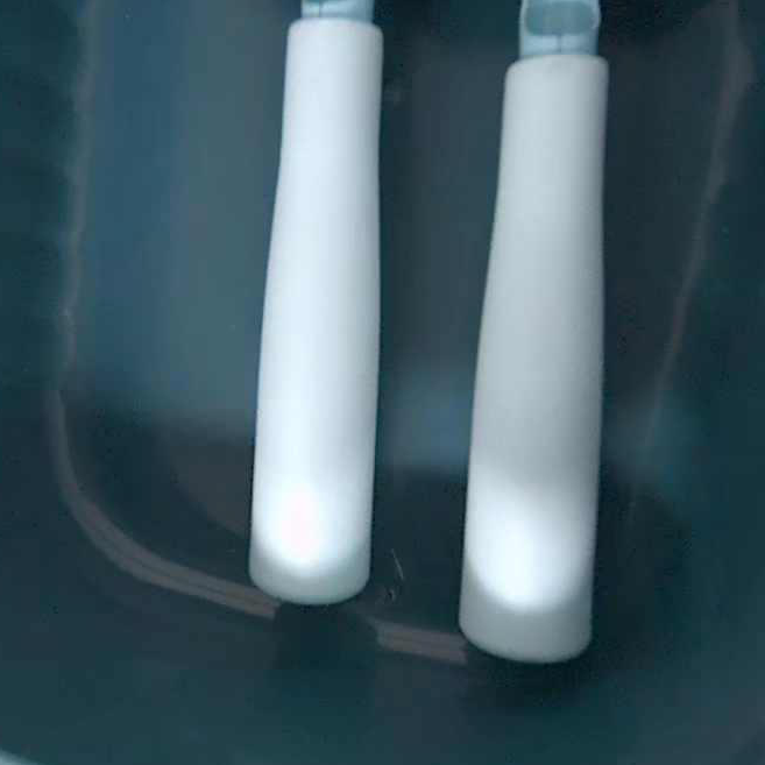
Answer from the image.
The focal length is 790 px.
### what depth is the pale handle at <538, 381> at
Options: 0.576 metres | 0.142 metres | 0.071 metres | 0.286 metres
0.142 metres

### Set the gripper width for the pale handle at <538, 381>: how wide is it?
Options: 0.022 metres | 0.101 metres | 0.047 metres
0.022 metres

